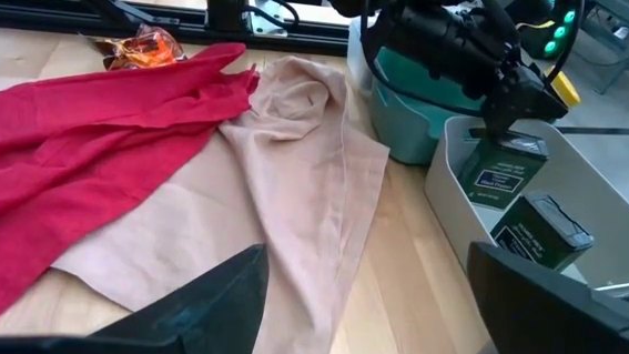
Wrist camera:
How far into the scene is the grey bin at pixel (611, 226), counting from the camera?
A: 13 in
B: 20 in
C: 29 in
Answer: A: 13 in
How far does the hand have to reach forward to get level with the teal bin at pixel (405, 125)?
A: 8 in
B: 11 in
Answer: B: 11 in
My fingers vs the grey bin at pixel (611, 226): how far apart, left to right?
A: 10 in right
B: 10 in left
Answer: A: 10 in right
If you want to line up with the teal bin at pixel (405, 125), is it a left or a right move?
A: right
B: left
Answer: A: right
